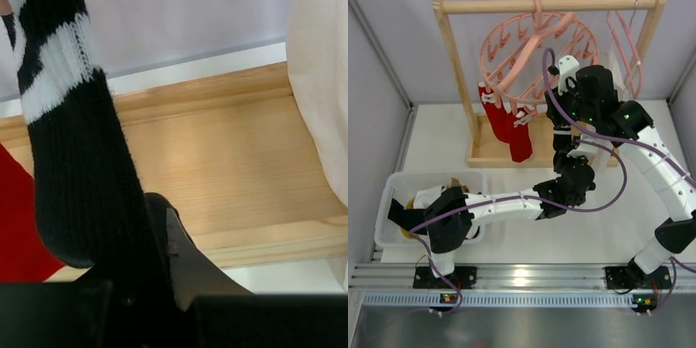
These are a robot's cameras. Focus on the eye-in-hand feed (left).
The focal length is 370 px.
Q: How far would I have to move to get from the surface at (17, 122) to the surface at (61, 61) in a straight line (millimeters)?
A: Measured point to point, the surface at (17, 122) and the surface at (61, 61) are 470 mm apart.
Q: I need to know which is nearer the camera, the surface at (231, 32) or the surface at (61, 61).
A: Out of the surface at (231, 32) and the surface at (61, 61), closest to the camera is the surface at (61, 61).
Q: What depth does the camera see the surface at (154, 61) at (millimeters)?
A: As far as I can tell, the surface at (154, 61) is 621 mm from the camera.
